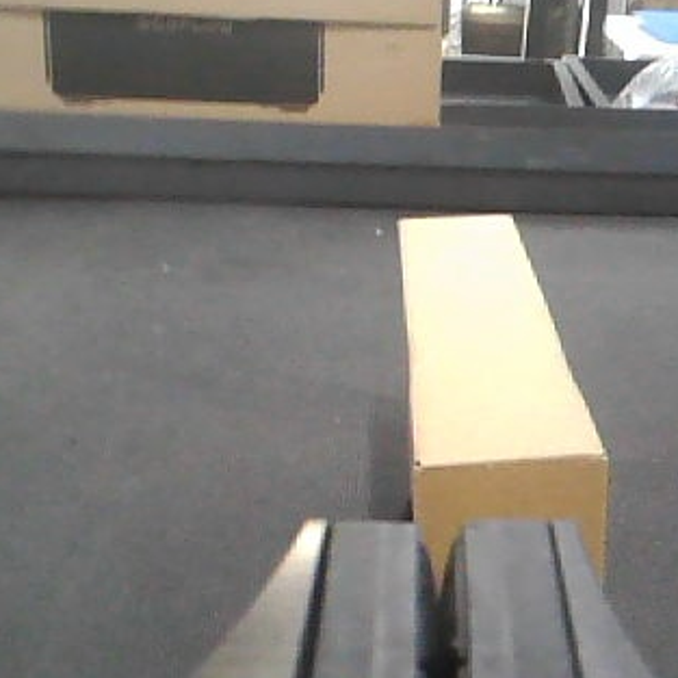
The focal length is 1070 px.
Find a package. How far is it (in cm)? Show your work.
Position in the image: (492, 356)
Endpoints: (409, 399), (580, 391)
Span in pixels = √((580 − 409)² + (399 − 391)²) = 171 px
Real span ≈ 5.5 cm
Distance = focal length × real span / span in pixels = 1070 × 5.5 / 171 = 34.4 cm
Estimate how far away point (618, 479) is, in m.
0.572
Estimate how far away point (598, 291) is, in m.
0.830
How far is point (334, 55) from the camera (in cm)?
98.0
